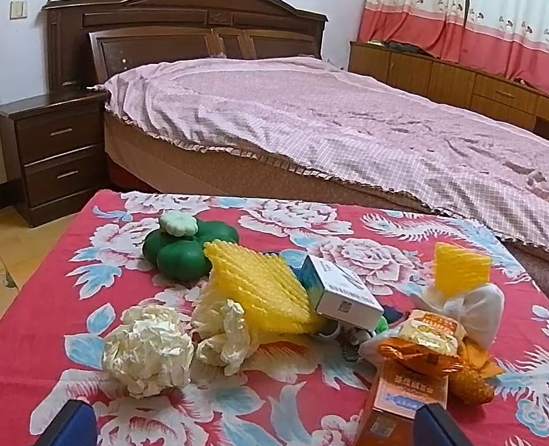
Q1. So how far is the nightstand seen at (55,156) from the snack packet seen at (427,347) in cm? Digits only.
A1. 165.8

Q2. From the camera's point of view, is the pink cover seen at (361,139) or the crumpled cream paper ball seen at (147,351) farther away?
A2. pink cover

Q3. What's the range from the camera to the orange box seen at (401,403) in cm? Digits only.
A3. 20.2

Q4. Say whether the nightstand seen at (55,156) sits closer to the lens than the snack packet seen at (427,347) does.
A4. Nope

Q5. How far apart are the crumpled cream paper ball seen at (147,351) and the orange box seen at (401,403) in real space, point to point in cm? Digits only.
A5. 15.1

